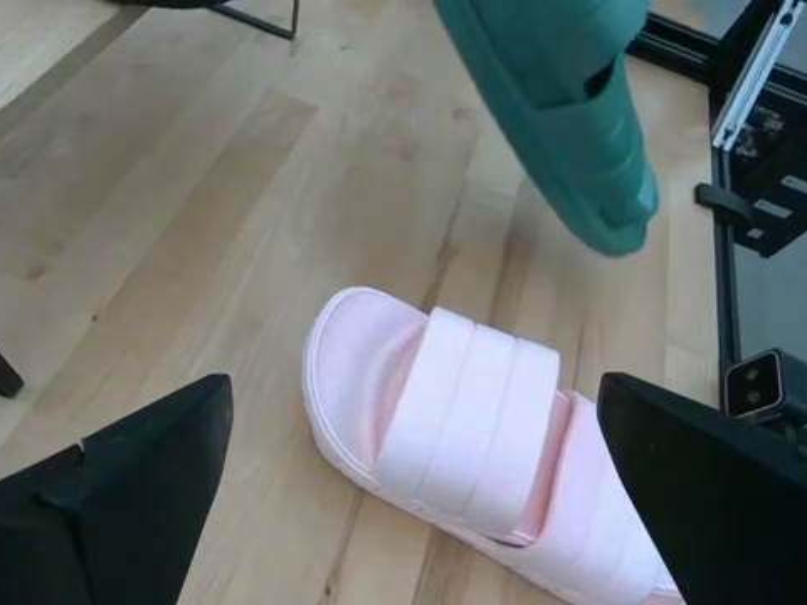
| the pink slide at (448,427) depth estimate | 254 millimetres |
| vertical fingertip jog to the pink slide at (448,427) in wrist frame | 84 millimetres down |
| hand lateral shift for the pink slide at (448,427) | 25 millimetres right |
